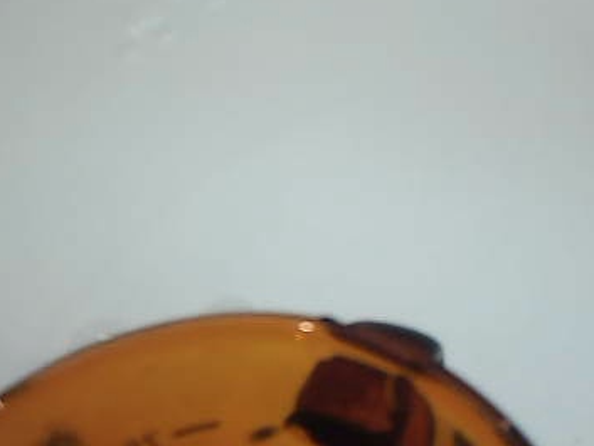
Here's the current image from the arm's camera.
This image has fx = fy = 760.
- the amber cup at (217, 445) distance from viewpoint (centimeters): 8
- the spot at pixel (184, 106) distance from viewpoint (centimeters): 20
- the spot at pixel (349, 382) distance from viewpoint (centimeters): 8
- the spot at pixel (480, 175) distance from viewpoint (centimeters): 17
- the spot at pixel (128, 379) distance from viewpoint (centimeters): 8
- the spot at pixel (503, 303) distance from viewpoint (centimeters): 15
